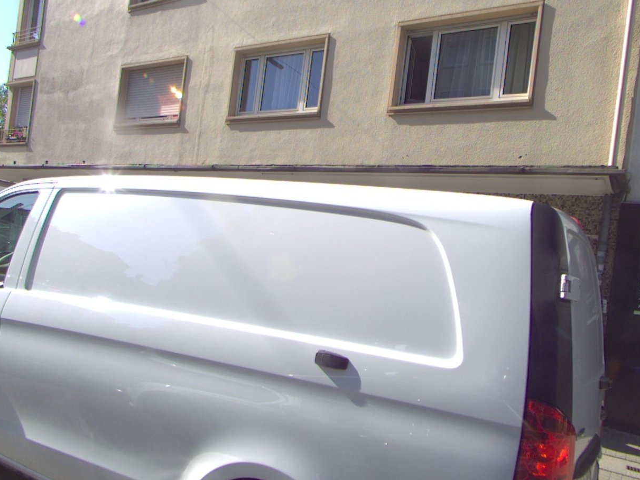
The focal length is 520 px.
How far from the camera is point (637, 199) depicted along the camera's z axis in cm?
658

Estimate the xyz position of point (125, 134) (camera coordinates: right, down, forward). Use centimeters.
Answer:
(-454, -235, 1263)

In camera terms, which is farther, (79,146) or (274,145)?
(79,146)

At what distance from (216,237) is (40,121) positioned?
48.2 ft

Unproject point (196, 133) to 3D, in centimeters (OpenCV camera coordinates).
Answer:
(-259, -214, 1133)

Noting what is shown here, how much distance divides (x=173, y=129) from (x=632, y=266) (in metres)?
9.30

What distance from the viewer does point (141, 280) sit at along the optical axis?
7.92ft

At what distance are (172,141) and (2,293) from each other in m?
9.21

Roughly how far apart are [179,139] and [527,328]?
10975 mm

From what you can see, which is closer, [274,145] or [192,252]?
[192,252]

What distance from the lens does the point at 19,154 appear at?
15.2 m

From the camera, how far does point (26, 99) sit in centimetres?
1586

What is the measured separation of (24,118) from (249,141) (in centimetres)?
905

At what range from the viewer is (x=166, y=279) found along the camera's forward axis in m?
2.34

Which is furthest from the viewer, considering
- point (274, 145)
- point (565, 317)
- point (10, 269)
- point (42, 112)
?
point (42, 112)

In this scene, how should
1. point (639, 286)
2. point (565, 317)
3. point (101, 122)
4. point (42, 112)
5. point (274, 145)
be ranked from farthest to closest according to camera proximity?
point (42, 112) → point (101, 122) → point (274, 145) → point (639, 286) → point (565, 317)

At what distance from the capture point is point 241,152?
10.5 metres

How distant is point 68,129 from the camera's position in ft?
45.9

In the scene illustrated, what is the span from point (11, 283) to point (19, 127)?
15.2m

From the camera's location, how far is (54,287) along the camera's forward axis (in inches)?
108

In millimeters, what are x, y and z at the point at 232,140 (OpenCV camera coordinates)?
(-1738, -1891, 10707)

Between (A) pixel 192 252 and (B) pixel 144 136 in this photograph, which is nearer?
(A) pixel 192 252

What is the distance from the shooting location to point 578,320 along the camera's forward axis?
154cm
